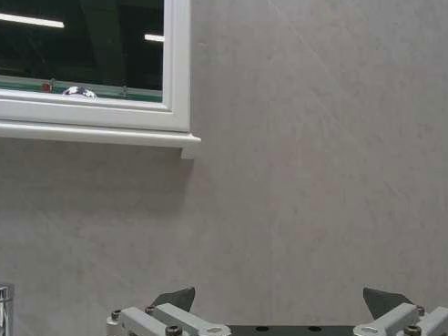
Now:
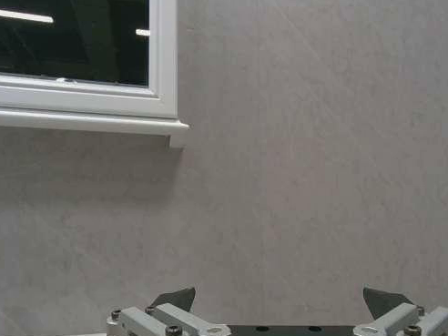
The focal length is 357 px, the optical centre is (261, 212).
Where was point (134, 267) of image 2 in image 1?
[145, 276]
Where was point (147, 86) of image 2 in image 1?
[160, 98]
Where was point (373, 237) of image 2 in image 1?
[380, 248]
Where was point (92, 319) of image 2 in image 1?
[104, 326]
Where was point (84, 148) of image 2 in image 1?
[98, 159]
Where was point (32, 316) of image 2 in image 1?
[46, 323]
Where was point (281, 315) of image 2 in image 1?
[289, 325]
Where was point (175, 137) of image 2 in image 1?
[186, 150]
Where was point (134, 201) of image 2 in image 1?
[146, 211]
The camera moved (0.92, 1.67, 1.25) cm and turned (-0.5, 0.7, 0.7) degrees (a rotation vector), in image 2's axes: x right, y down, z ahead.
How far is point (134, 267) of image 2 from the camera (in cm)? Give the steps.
Match in image 1: (145, 276)
Lens distortion: small
With the camera's turn undone = (145, 276) rotated by (0.5, -0.7, -0.7) degrees = (141, 274)
Parallax in x = 141 - 134 = 7 px, too small to triangulate
Depth by eye ≈ 68.7 cm
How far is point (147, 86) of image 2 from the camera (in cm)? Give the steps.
Match in image 1: (160, 98)
Lens distortion: small
With the camera's turn undone = (160, 98) rotated by (0.5, -0.7, -0.7) degrees = (154, 95)
Parallax in y = 95 - 86 = 9 px, too small to triangulate
Depth by eye ≈ 63.4 cm
